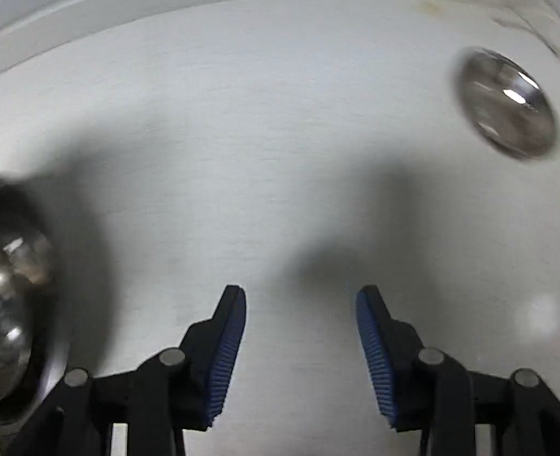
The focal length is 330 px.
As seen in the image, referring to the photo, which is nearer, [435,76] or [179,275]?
[179,275]

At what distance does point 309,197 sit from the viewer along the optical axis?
0.705 feet

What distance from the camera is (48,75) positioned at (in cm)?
23.2

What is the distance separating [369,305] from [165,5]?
0.322 metres

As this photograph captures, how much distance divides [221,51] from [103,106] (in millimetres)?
107

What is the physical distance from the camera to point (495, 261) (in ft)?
0.695

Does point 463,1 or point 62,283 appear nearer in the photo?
point 62,283

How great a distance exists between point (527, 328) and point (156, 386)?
0.258 m

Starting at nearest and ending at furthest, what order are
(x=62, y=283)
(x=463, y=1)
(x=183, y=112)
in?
1. (x=62, y=283)
2. (x=183, y=112)
3. (x=463, y=1)

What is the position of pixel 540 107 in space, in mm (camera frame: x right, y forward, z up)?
(284, 263, 128)

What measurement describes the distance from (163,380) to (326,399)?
5.41 inches

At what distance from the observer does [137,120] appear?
22.3 centimetres

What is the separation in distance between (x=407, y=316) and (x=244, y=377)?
0.107 meters

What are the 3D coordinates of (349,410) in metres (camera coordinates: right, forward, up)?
(0.040, 0.177, -0.111)

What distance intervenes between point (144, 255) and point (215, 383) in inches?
5.34

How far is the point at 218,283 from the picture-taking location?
0.195 meters

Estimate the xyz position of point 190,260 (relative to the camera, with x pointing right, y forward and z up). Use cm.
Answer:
(-5.5, 19.7, -2.0)

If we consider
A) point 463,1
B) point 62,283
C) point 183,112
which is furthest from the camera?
point 463,1

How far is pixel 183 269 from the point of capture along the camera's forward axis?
196 millimetres

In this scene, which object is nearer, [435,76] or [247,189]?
[247,189]

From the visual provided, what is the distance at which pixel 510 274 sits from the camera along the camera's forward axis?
210mm

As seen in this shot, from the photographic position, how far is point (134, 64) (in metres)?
0.239

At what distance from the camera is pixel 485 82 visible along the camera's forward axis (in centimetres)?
26.8
